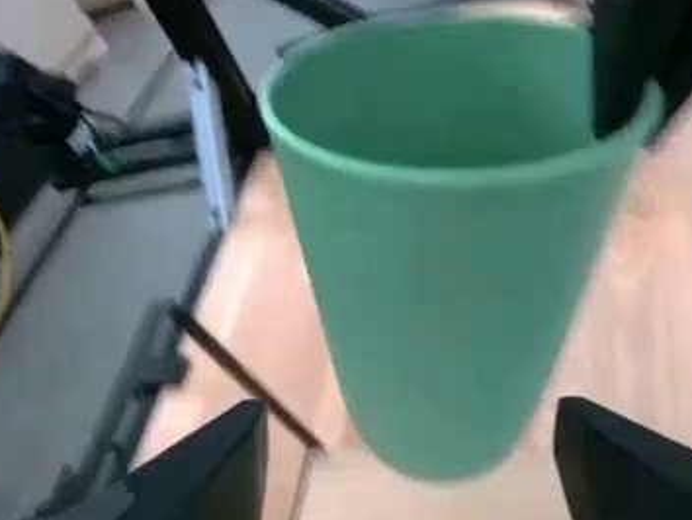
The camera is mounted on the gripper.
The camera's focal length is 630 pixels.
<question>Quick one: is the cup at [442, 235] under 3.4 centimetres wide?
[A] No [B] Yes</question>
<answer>[A]</answer>
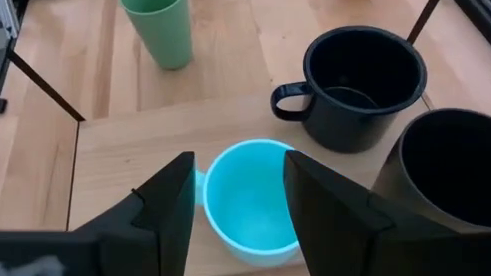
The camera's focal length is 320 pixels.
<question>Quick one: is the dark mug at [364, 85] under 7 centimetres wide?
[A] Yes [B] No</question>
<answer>[B]</answer>
